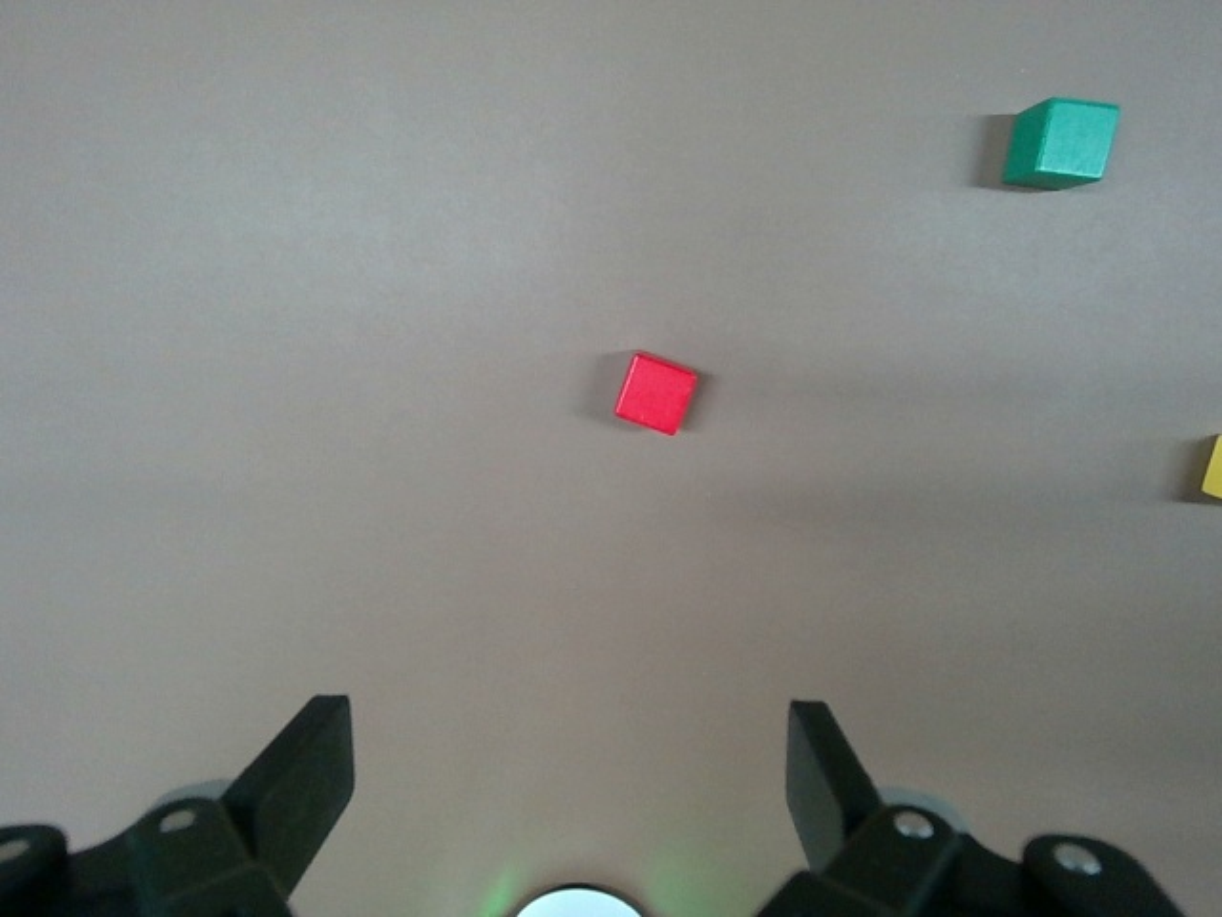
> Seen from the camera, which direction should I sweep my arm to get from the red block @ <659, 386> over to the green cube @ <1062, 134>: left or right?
right
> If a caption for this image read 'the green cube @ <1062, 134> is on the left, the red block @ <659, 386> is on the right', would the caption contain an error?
yes
